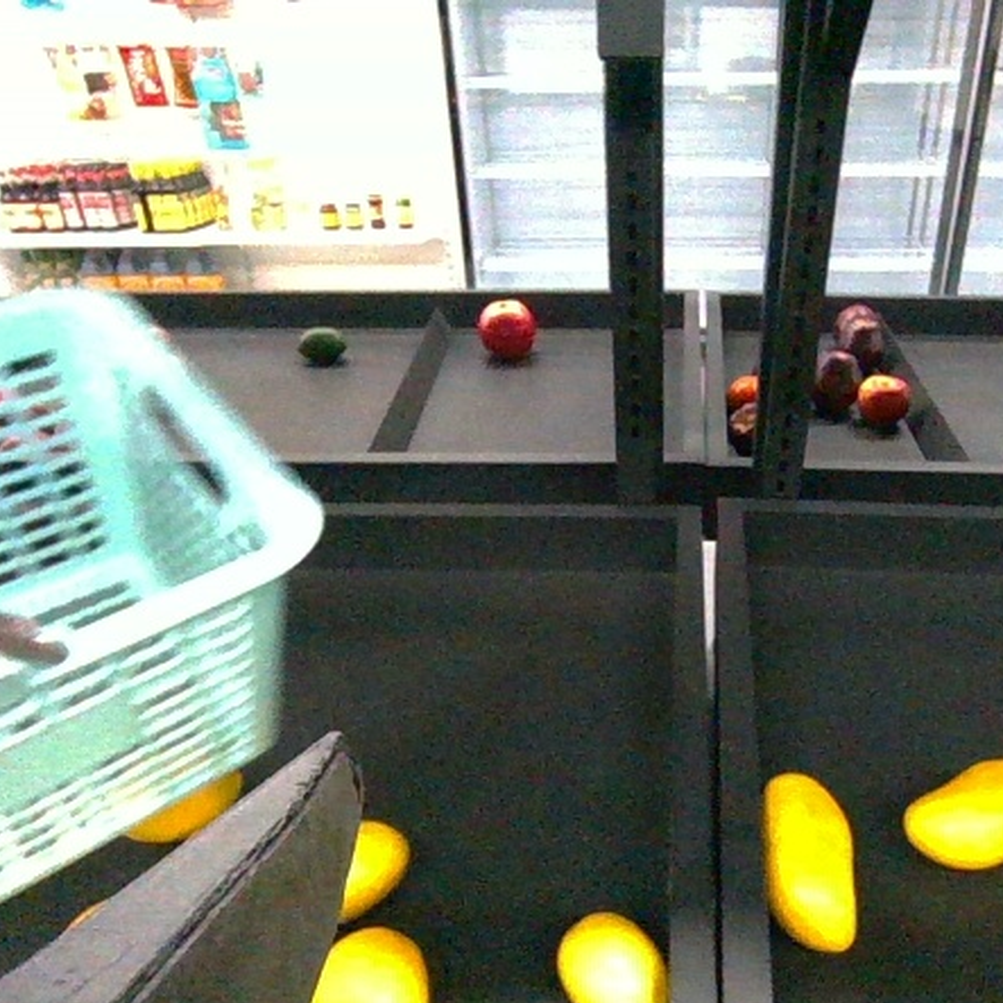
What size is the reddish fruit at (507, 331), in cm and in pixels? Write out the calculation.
Real size: about 9.4 cm
Edge pixels: (507, 299), (507, 358)
Apparent size = 358 - 299 = 59 px
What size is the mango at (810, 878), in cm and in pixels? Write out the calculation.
Real size: about 11.6 cm
Edge pixels: (804, 774), (815, 950)
Apparent size = sqrt((815 - 804)^2 + (950 - 774)^2) = 176 px
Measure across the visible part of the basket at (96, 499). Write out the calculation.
Real size: about 32.7 cm
Edge pixels: (117, 299), (117, 834)
Apparent size = 834 - 299 = 535 px
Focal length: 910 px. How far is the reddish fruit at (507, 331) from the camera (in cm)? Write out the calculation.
Distance from the camera = focal length * real size / apparent size = 910 * 9.4 / 59 = 145.0 cm
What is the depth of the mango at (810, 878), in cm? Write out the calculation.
Distance from the camera = focal length * real size / apparent size = 910 * 11.6 / 176 = 60.0 cm
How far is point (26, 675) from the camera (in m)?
0.363
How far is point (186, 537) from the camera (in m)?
0.568
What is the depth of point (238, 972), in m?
0.076
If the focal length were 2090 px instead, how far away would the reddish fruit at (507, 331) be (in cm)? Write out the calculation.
Distance from the camera = focal length * real size / apparent size = 2090 * 9.4 / 59 = 333.0 cm
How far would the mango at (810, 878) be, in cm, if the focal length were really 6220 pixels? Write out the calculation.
Distance from the camera = focal length * real size / apparent size = 6220 * 11.6 / 176 = 410.0 cm
